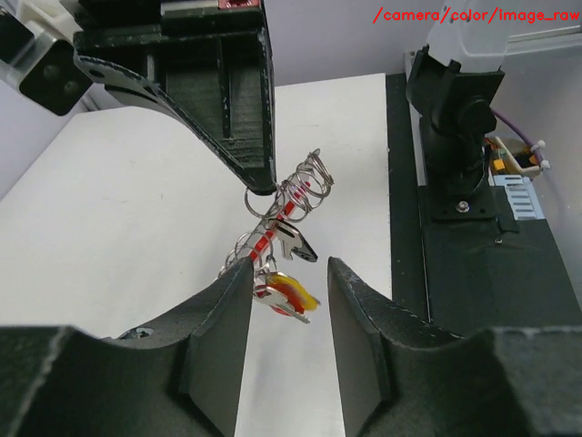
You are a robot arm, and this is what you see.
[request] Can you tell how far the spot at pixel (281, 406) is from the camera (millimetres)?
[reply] 327 millimetres.
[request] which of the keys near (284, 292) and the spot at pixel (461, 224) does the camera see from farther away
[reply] The spot at pixel (461, 224).
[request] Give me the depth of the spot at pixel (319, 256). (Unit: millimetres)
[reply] 421 millimetres.
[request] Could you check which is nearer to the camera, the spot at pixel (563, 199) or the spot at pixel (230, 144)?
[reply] The spot at pixel (230, 144).
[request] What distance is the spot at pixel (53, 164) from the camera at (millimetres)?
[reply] 687 millimetres.
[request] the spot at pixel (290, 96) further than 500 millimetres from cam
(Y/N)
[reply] Y.
